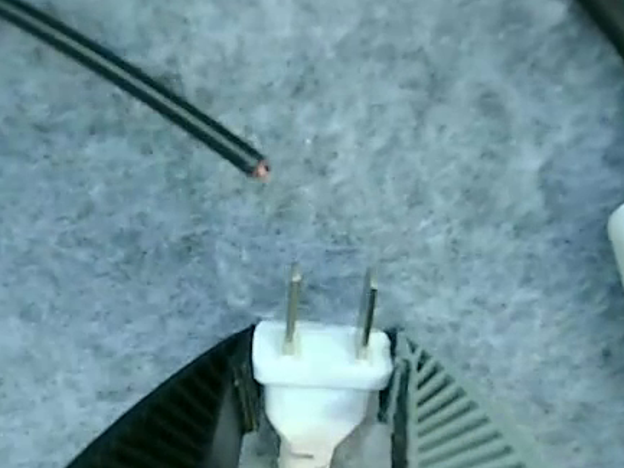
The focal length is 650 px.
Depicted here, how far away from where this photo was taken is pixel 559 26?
0.097m

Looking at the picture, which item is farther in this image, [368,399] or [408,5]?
[368,399]

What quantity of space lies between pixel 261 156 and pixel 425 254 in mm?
33

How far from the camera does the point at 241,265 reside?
0.381 feet

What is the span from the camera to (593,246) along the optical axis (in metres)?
0.112

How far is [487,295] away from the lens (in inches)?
4.62

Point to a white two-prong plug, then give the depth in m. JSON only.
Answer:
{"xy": [320, 375], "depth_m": 0.116}

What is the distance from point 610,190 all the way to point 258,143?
0.058m

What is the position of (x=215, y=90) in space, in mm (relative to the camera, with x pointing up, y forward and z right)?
(22, 102, -15)

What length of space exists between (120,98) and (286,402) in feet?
0.197

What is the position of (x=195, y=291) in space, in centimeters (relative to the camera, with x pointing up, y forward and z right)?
(-1.1, 11.8, -2.1)

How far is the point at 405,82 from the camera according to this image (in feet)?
0.332

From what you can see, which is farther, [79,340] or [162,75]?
[79,340]

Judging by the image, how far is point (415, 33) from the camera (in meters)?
0.098

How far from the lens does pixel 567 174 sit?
10.7cm

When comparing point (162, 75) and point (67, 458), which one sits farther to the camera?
point (67, 458)

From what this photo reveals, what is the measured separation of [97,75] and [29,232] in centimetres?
3.2

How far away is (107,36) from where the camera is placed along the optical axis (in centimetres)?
9.9
